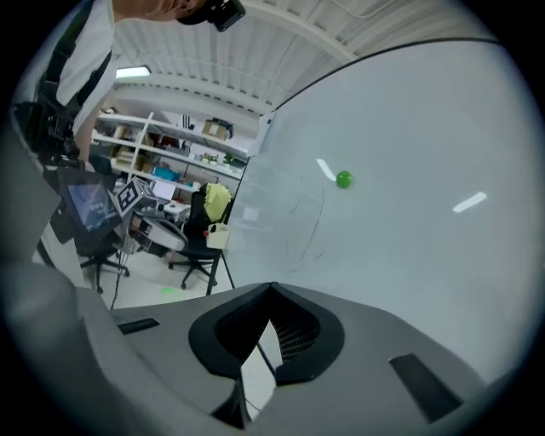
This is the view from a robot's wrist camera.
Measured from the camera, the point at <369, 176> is 18 centimeters away.
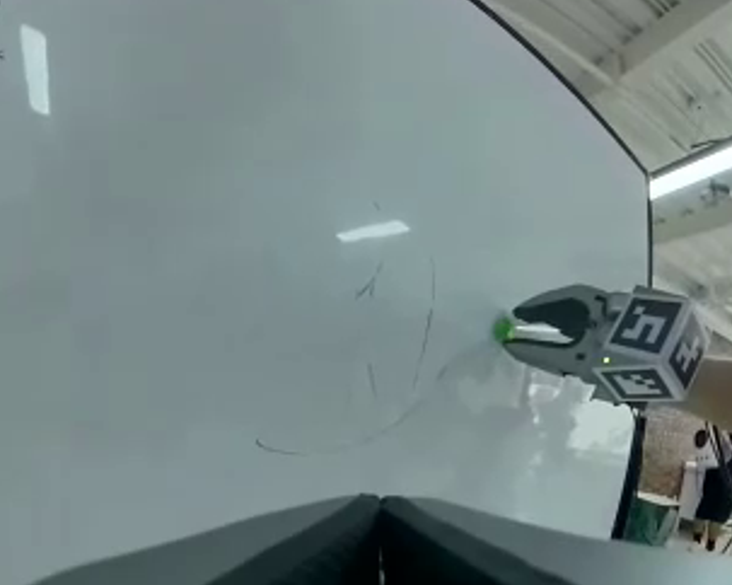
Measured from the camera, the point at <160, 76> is 28 centimeters away.
